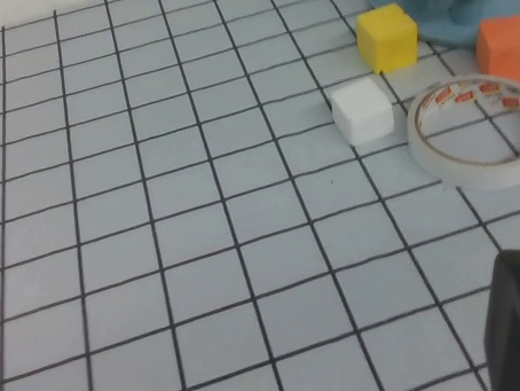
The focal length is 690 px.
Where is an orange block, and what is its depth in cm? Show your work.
Location: (510, 40)
Endpoints: (509, 16), (509, 78)
Apparent span = 78 - 16 = 62 px
True span ~ 4.4 cm
Depth = focal length * true span / apparent span = 690 * 4.4 / 62 = 49.0 cm
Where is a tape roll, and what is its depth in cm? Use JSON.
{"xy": [466, 173], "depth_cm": 42.9}
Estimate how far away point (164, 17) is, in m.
0.614
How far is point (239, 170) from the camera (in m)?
0.467
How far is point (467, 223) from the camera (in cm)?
41.5
